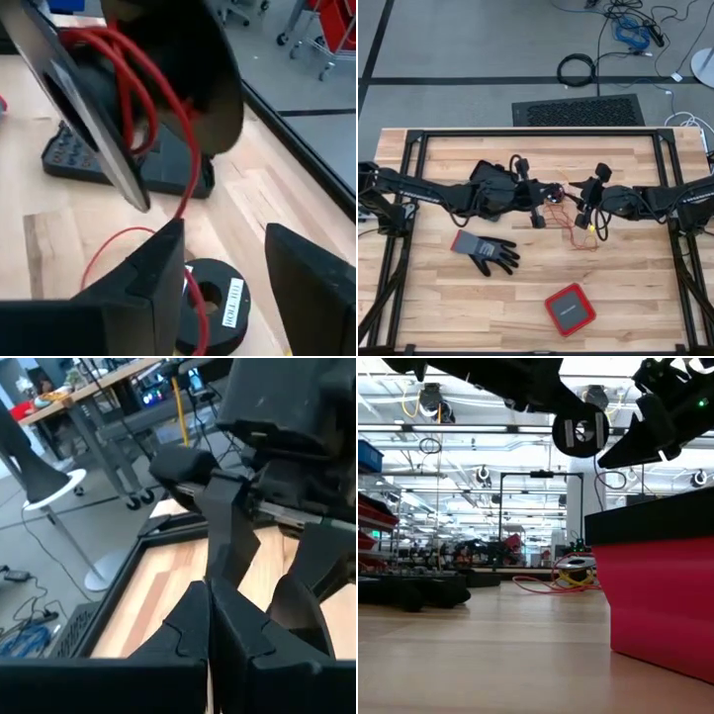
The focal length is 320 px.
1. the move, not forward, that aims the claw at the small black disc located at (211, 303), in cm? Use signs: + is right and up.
[0.0, -12.1]
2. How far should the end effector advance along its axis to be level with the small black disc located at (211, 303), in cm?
10.4
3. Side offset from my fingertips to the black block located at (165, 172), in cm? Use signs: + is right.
-4.8
